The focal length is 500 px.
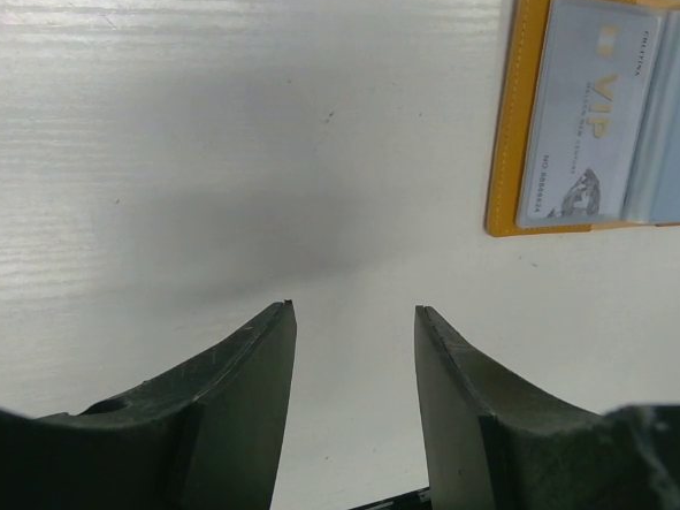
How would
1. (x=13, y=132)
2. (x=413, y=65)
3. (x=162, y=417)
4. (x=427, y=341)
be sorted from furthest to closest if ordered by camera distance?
(x=413, y=65)
(x=13, y=132)
(x=427, y=341)
(x=162, y=417)

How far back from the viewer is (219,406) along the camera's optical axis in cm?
7.9

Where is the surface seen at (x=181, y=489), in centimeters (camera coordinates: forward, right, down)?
(6.3, -2.0, 2.9)

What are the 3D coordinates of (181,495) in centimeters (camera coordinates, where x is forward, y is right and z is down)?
(6.3, -2.0, 3.0)

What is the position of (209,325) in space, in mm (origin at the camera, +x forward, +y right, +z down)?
(197, -50, 27)

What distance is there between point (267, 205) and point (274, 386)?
86mm

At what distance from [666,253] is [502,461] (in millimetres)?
265

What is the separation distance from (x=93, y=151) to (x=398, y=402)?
0.543 ft

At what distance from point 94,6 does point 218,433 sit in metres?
0.139

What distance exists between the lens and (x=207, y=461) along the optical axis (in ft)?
0.239

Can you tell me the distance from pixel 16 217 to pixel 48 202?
0.035 ft

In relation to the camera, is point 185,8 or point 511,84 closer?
point 185,8

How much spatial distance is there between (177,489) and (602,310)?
0.830 ft

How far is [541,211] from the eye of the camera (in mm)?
214

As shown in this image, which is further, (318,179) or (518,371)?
(518,371)

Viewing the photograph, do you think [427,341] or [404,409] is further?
[404,409]

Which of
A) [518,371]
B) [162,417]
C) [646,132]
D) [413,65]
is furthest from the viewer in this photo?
[518,371]

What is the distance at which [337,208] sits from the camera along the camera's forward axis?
197mm

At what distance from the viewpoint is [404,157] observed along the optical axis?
198mm

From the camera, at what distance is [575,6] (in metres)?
0.190

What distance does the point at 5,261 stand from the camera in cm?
17.0

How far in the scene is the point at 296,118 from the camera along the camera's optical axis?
0.181 meters

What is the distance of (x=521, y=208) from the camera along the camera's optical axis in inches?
8.34
